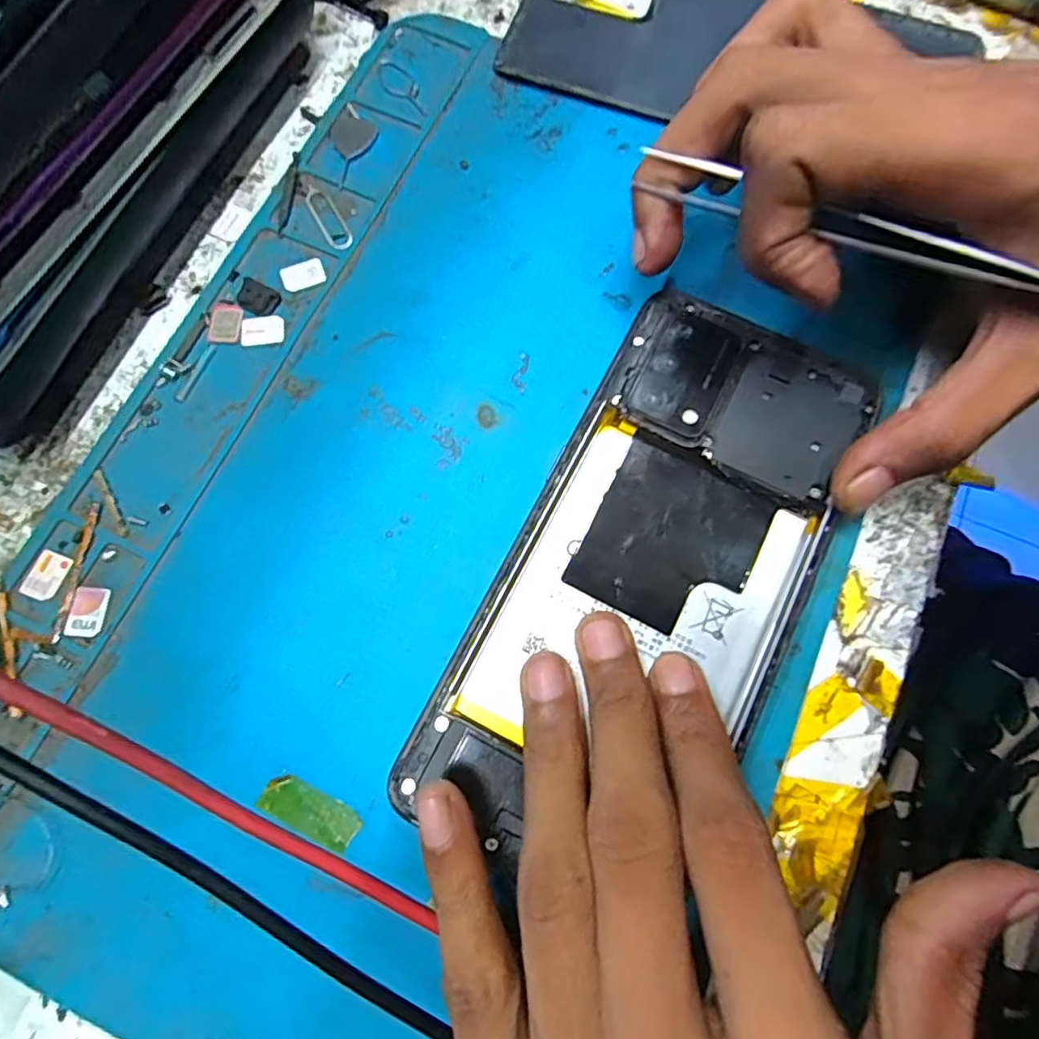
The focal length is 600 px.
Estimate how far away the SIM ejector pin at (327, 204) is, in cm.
18.5
